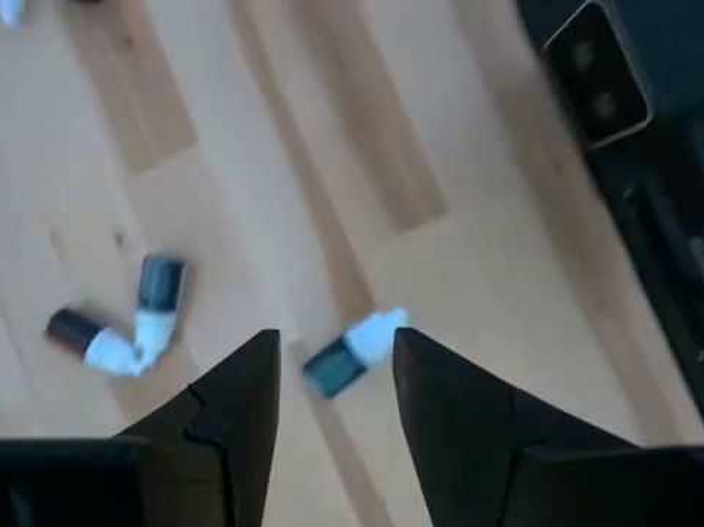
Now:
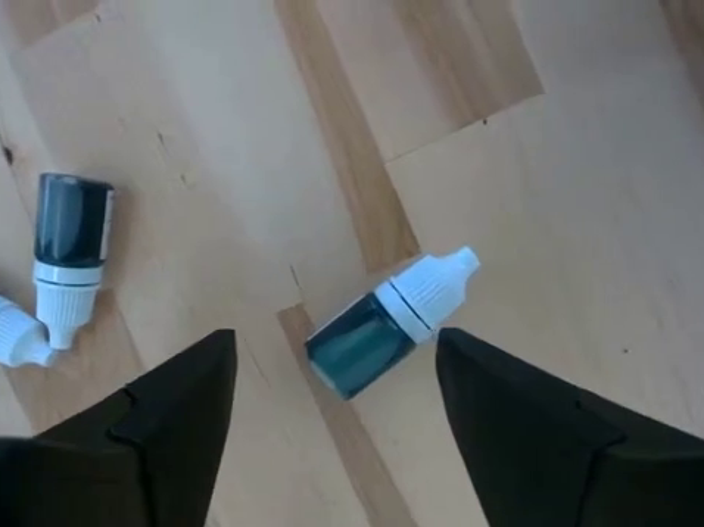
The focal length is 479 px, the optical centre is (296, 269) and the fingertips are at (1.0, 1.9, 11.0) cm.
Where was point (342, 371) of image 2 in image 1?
[325, 382]
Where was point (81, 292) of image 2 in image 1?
[164, 329]
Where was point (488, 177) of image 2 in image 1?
[416, 264]
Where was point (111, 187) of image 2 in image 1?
[185, 265]
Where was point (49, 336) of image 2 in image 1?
[141, 357]
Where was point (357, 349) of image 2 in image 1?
[334, 368]
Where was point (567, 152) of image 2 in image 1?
[465, 250]
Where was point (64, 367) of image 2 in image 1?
[148, 377]
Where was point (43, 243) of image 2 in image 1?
[143, 299]
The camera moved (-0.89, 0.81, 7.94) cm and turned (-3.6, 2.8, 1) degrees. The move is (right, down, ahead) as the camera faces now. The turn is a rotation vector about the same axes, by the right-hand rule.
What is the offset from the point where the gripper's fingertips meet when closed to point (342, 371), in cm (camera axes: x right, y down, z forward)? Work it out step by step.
In image 1: (325, 382)
Lens distortion: small
Corrected for the turn = (325, 382) rotated by (3.6, -2.8, -1) degrees = (303, 350)
Parallax in x = 303 - 342 = -39 px
Pixels from centre = 303 - 296 = 7 px
Depth = (focal length * move right - pixels from centre * move ahead) / parallax = (479 * (-0.89) - 7 * 7.94) / (-39) = (-426.31 - 55.58) / (-39) = -481.89 / (-39) = 12.4 cm
Right of the camera = (x - centre x) * depth / focal length = (342 - 296) * 12.4 / 479 = 1.2 cm
Down from the camera = (y - centre y) * depth / focal length = (371 - 269) * 12.4 / 479 = 2.6 cm
From the fingertips = (right, down, depth) - fingertips = (1.2, 2.6, 12.4) - (1.0, 1.9, 11.0) = (0.2, 0.7, 1.4) cm
Between the fingers? maybe
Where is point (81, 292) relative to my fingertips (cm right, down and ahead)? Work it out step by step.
In image 1: (164, 329)
Lens distortion: small
Corrected for the turn = (164, 329) rotated by (3.6, -2.8, -1) degrees = (140, 302)
Parallax in x = 140 - 81 = 59 px
Pixels from centre = 140 - 296 = -156 px
Depth = (focal length * move right - pixels from centre * move ahead) / parallax = (479 * (-0.89) - (-156) * 7.94) / 59 = (-426.31 - (-1238.64)) / 59 = 812.33 / 59 = 13.8 cm
Right of the camera = (x - centre x) * depth / focal length = (81 - 296) * 13.8 / 479 = -6.2 cm
Down from the camera = (y - centre y) * depth / focal length = (292 - 269) * 13.8 / 479 = 0.7 cm
From the fingertips = (right, down, depth) - fingertips = (-6.2, 0.7, 13.8) - (1.0, 1.9, 11.0) = (-7.2, -1.2, 2.8) cm
Between the fingers? no
